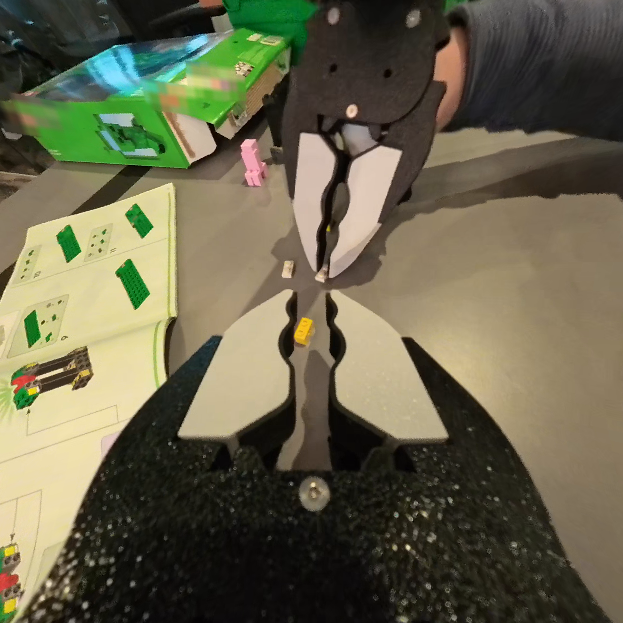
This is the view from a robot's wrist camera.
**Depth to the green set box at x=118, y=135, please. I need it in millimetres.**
Depth: 324 mm.

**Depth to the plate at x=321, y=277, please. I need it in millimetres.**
Depth: 208 mm.

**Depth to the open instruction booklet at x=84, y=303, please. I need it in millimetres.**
Depth: 237 mm.

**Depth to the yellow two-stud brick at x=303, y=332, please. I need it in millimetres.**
Depth: 180 mm.

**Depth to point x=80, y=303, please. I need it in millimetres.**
Depth: 237 mm.

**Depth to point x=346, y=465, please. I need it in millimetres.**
Depth: 145 mm.

